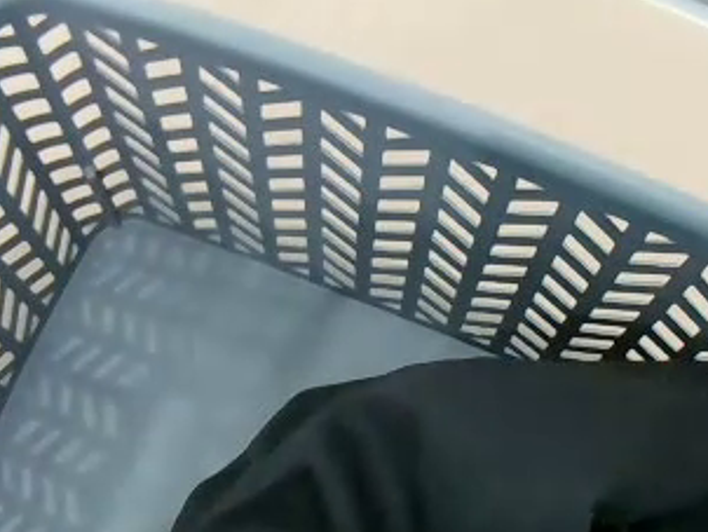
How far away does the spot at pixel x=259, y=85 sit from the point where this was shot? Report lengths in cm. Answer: Around 21.1 cm.
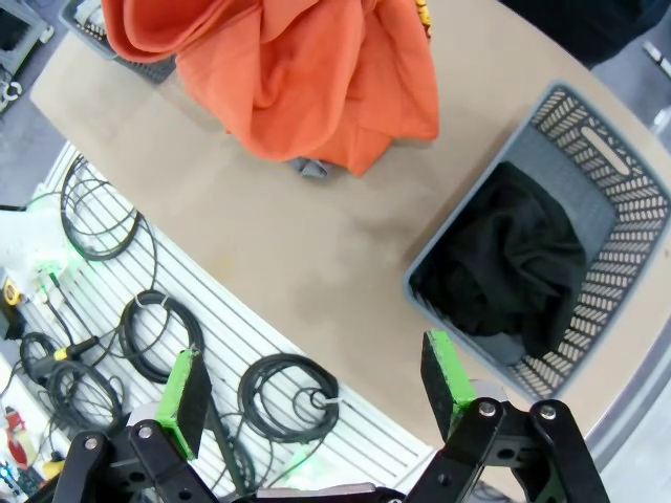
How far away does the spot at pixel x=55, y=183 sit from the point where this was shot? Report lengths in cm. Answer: Around 69.6 cm.
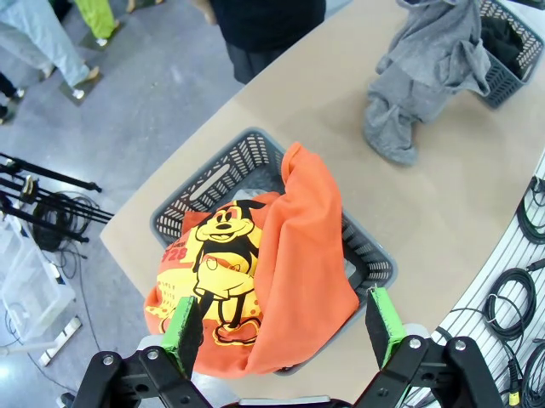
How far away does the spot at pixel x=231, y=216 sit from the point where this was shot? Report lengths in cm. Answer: Around 41.7 cm.
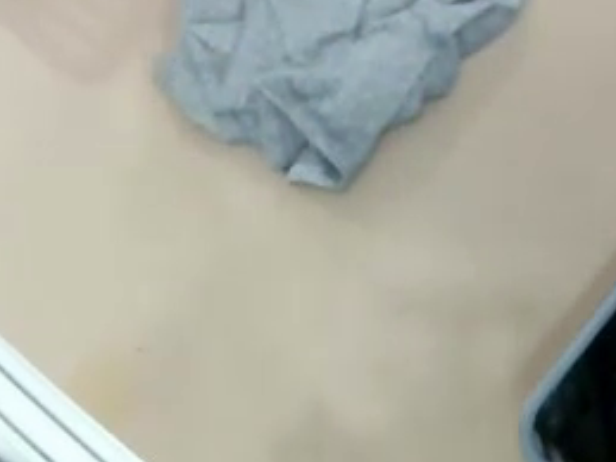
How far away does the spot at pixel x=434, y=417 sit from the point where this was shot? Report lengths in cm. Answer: Around 47.3 cm.
